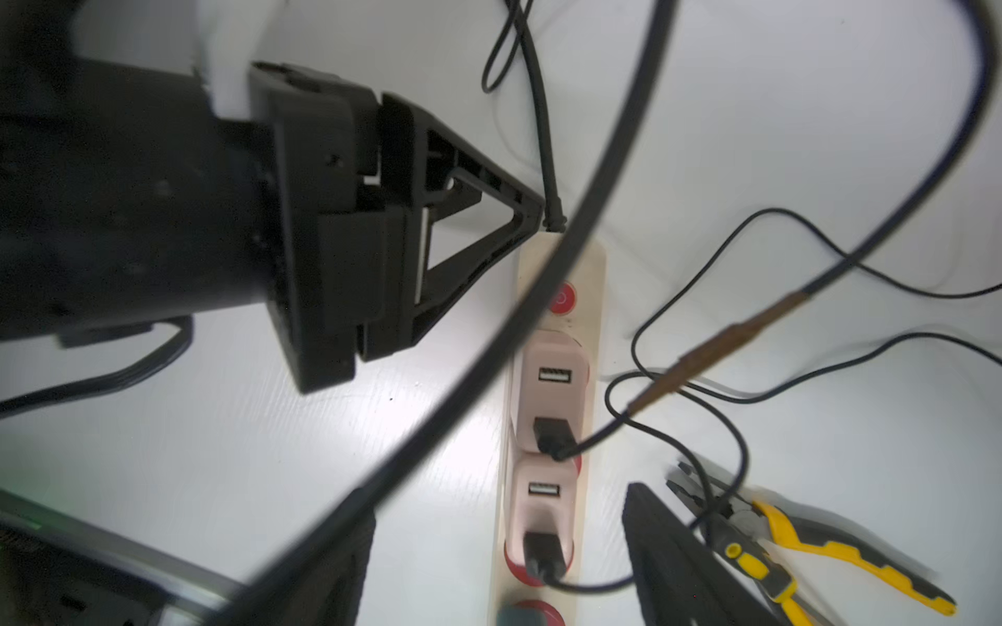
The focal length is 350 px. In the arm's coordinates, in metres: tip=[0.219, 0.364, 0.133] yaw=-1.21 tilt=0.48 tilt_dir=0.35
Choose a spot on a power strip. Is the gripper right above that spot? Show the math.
Power strip: at (575, 309)
Spot straight below the gripper: (497, 397)
Gap right in the picture ≈ 0.042 m
Gap up in the picture ≈ 0.052 m
Picture right, in the arm's axes = (cos(yaw), sin(yaw)) = (cos(-1.21), sin(-1.21)) = (0.353, -0.936)
Picture up, in the arm's axes = (-sin(yaw), cos(yaw)) = (0.936, 0.353)
Move = gap right × picture right + gap up × picture up = 0.042 × (0.353, -0.936) + 0.052 × (0.936, 0.353) = (0.063, -0.021) m
Goal = tip + move = (0.219, 0.364) + (0.063, -0.021) = (0.282, 0.343) m
Length of the move = √(0.063² + (-0.021)²) = 0.066 m
Lined up (within 0.02 m)? 0.066 ≥ 0.02, so no
